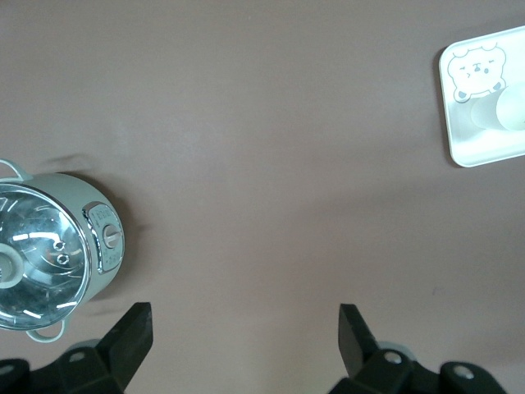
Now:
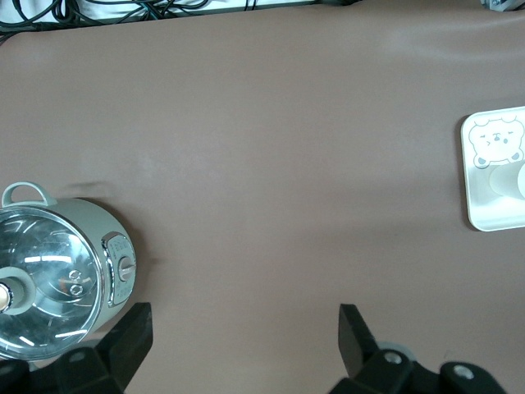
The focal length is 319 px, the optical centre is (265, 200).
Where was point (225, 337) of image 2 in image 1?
[219, 294]
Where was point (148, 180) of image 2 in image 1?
[125, 147]
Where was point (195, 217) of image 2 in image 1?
[176, 180]
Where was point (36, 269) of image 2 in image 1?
[26, 246]
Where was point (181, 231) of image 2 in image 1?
[164, 196]
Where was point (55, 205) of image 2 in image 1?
[31, 180]
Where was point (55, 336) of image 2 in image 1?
[52, 307]
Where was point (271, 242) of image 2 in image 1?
[254, 198]
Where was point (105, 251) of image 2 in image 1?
[88, 221]
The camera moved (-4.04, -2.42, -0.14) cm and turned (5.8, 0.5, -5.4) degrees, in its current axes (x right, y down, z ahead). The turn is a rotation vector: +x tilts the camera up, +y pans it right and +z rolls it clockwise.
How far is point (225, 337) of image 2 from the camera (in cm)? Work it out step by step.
In image 1: (219, 294)
Lens distortion: small
With the camera's turn undone = (219, 294) rotated by (-5.8, -0.5, 5.4) degrees = (204, 325)
Parallax in x = 204 - 225 = -21 px
Pixels from centre = 204 - 265 = -61 px
Depth = (focal length · move right - pixels from centre · move ahead) / parallax = (319 · (-4.04) - (-61) · (-0.14)) / (-21) = (-1288.76 - 8.54) / (-21) = -1297.3 / (-21) = 61.8 cm
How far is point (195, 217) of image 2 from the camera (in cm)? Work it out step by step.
In image 1: (176, 180)
Lens distortion: small
With the camera's turn undone = (176, 180) rotated by (-5.8, -0.5, 5.4) degrees = (174, 204)
Parallax in x = 174 - 195 = -21 px
Pixels from centre = 174 - 265 = -91 px
Depth = (focal length · move right - pixels from centre · move ahead) / parallax = (319 · (-4.04) - (-91) · (-0.14)) / (-21) = (-1288.76 - 12.74) / (-21) = -1301.5 / (-21) = 62.0 cm
